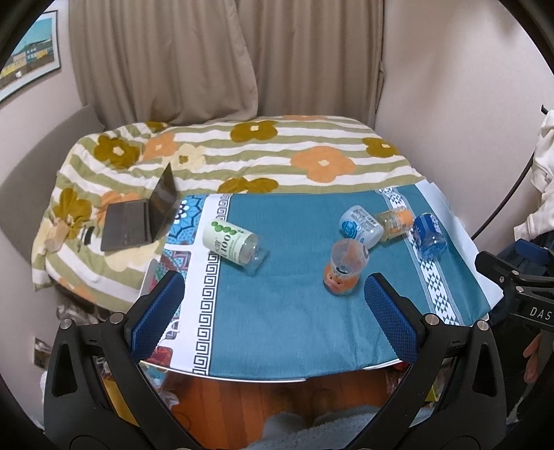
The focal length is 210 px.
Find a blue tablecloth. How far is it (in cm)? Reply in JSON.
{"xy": [287, 312], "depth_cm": 32.0}
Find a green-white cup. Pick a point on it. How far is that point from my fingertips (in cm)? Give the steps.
Where the fingertips would meet: pixel (275, 268), depth ~ 13.1 cm
Green-white cup: pixel (233, 245), depth ~ 34.7 cm
Forward = object depth - fingertip depth = 34.7 - 13.1 = 21.6 cm
Right of the fingertips ~ -7.0 cm
Down from the fingertips ~ 2.0 cm
Total distance = sqrt(forward**2 + right**2 + down**2) = sqrt(21.6**2 + (-7.0)**2 + 2.0**2) = 22.8 cm
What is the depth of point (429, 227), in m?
0.359
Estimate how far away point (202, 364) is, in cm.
25.0
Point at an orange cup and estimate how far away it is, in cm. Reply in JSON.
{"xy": [345, 267], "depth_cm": 27.8}
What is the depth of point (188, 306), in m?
0.323
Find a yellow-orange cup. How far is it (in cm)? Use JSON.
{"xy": [395, 222], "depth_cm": 37.7}
